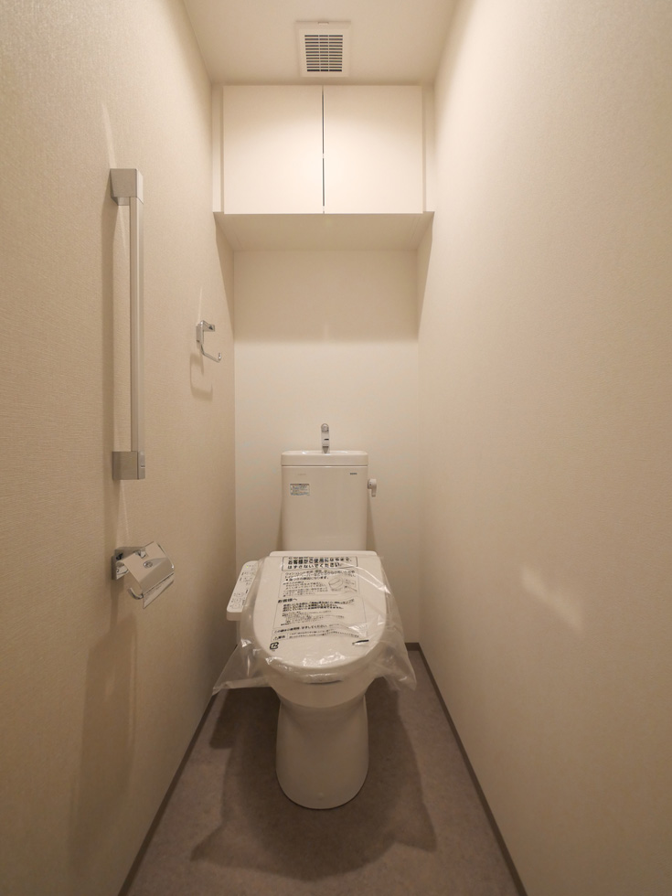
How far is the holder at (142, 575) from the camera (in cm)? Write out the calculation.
Edges: (116, 548), (159, 596)
Actual span ≈ 13.0 cm
Apparent span = √((159 − 116)² + (596 − 548)²) = 64 px
Focal length ≈ 360 px
Depth = focal length × actual span ÷ apparent span = 360 × 13.0 ÷ 64 = 73.1 cm
